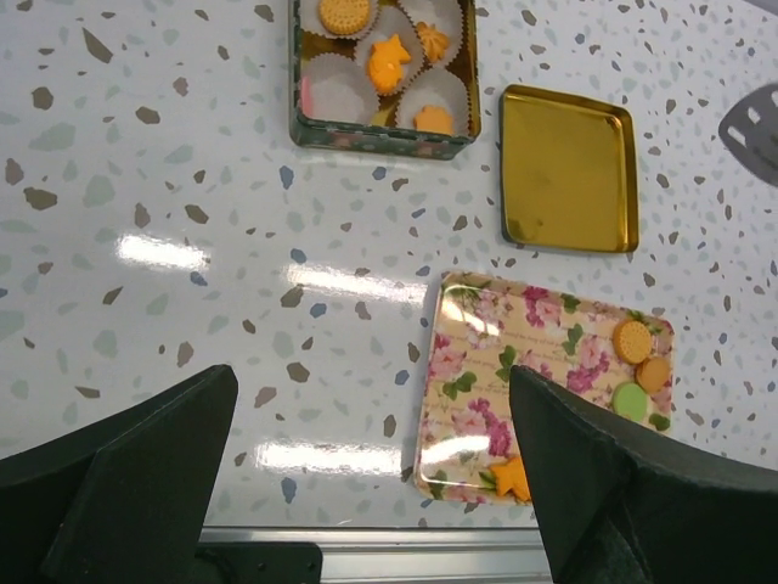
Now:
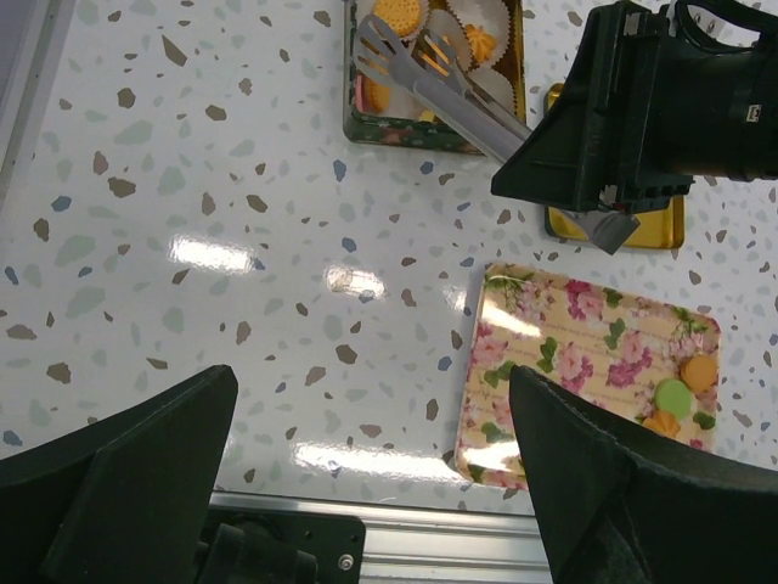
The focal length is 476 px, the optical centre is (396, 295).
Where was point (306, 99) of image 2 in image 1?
[249, 100]
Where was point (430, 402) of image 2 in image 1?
[388, 418]
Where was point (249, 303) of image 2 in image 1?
[191, 322]
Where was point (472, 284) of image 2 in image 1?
[428, 293]
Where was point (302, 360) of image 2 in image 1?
[250, 381]
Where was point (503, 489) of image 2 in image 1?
[464, 504]
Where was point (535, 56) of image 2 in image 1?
[489, 56]
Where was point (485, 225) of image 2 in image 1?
[441, 232]
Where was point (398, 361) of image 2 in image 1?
[353, 378]
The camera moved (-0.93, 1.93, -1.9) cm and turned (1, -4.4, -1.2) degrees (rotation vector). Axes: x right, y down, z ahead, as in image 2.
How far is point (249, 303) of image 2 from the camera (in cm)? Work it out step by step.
Match in image 1: (191, 322)
Lens distortion: small
Without the rotation = (191, 322) rotated by (-1, 4.4, 1.2) degrees = (232, 326)
Shift in y = 326 − 303 = 23 px
Pixels from centre = 326 − 295 = 31 px
Depth = (focal length × move down − pixels from centre × move ahead) ÷ shift = (476 × 1.93 − 31 × (-1.9)) ÷ 23 = (918.68 − (-58.9)) ÷ 23 = 977.58 ÷ 23 = 42.5 cm
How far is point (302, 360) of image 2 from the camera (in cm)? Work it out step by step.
Match in image 1: (250, 381)
Lens distortion: small
Without the rotation = (250, 381) rotated by (-1, 4.4, 1.2) degrees = (287, 385)
Shift in y = 385 − 360 = 25 px
Pixels from centre = 385 − 295 = 90 px
Depth = (focal length × move down − pixels from centre × move ahead) ÷ shift = (476 × 1.93 − 90 × (-1.9)) ÷ 25 = (918.68 − (-171)) ÷ 25 = 1089.68 ÷ 25 = 43.6 cm
